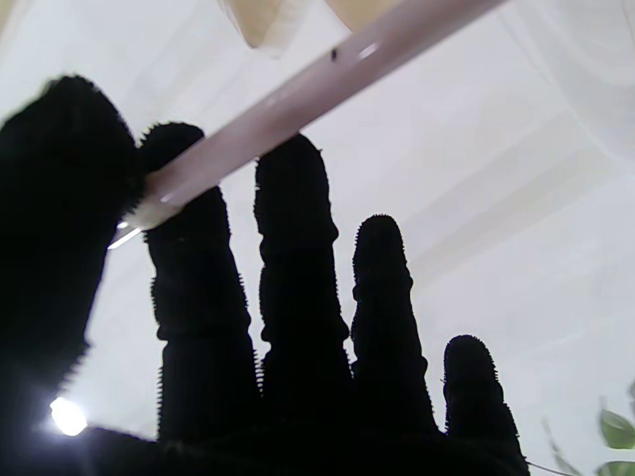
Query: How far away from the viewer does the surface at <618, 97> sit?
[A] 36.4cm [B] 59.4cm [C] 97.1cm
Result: A
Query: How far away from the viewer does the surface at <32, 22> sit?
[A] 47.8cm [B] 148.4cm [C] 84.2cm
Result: A
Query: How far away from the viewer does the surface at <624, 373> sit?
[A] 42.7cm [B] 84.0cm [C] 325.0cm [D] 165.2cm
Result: A
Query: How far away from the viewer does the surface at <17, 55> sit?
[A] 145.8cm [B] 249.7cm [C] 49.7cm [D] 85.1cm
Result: C
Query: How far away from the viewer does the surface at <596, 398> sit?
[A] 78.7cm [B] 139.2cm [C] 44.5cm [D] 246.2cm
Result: C
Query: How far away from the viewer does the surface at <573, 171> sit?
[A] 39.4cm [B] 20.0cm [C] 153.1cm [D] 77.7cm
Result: A
